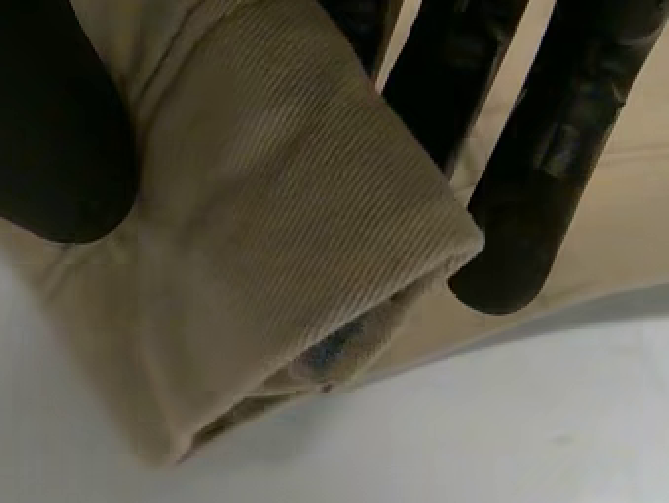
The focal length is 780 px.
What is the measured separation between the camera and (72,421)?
0.540 feet

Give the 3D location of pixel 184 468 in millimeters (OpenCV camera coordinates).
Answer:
(-34, 49, 172)

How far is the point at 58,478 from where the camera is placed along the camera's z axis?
15.9 centimetres

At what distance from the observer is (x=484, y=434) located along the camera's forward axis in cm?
21.4

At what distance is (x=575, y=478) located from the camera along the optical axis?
0.223m

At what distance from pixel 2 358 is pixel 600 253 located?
184 mm

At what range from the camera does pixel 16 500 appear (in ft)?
0.505

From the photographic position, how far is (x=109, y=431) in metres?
0.167

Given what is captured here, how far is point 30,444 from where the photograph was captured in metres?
0.159

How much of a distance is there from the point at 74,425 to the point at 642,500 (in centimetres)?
16.5

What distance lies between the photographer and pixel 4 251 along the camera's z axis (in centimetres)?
16.9

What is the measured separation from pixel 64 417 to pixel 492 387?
118mm

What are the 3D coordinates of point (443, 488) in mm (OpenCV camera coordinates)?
(28, 61, 202)

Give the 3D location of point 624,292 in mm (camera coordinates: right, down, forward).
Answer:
(93, 14, 261)

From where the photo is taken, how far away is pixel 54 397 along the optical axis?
0.165 metres

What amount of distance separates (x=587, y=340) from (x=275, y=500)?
0.116m
